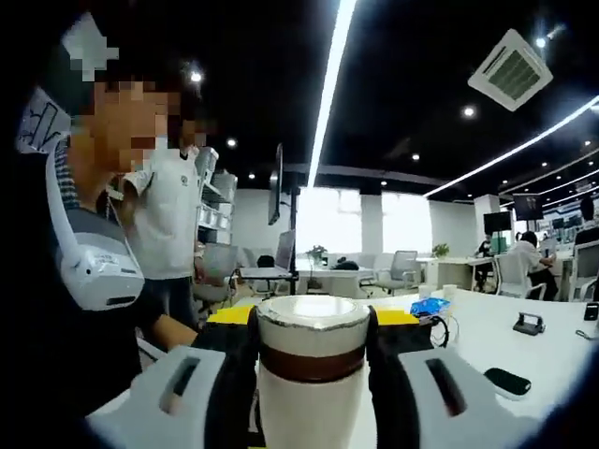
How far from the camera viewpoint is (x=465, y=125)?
7.113 ft

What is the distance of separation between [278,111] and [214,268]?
230.5cm

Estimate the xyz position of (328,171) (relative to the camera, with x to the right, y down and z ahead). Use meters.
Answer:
(0.429, -1.060, 4.195)

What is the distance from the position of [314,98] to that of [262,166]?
2.286 metres

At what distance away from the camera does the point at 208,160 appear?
229.9 cm

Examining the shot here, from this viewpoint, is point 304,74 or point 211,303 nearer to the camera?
point 211,303

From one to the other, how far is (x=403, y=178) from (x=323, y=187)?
6.819 feet

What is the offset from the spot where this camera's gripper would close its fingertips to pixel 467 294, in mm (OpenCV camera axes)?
(849, 344, 627)

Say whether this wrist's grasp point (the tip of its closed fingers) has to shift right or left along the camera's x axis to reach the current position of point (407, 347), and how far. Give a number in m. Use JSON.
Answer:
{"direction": "right", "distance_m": 0.029}

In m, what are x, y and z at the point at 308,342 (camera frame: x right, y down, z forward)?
(0.000, 0.053, 0.074)

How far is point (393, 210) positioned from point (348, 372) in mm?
5359

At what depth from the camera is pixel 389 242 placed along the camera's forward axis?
15.474 feet

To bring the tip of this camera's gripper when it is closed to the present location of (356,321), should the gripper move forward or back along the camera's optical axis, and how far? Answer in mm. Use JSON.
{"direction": "back", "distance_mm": 48}

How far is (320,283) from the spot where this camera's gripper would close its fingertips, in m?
3.238

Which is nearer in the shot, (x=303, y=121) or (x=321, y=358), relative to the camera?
(x=321, y=358)

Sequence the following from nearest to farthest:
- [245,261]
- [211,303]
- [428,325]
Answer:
[428,325] < [211,303] < [245,261]

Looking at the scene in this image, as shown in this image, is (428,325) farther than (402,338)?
Yes

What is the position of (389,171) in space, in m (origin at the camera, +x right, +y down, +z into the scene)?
(1.872, -1.122, 4.183)

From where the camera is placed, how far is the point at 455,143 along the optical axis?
2693mm

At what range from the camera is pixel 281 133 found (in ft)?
10.199

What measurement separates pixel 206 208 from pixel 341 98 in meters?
2.318

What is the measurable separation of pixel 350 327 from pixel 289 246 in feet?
3.297

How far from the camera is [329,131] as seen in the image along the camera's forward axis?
305.1 cm

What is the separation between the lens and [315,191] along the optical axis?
16.659ft

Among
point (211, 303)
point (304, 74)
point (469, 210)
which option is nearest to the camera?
point (211, 303)

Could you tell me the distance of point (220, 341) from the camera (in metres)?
0.065

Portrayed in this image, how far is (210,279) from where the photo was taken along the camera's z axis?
6.189 ft
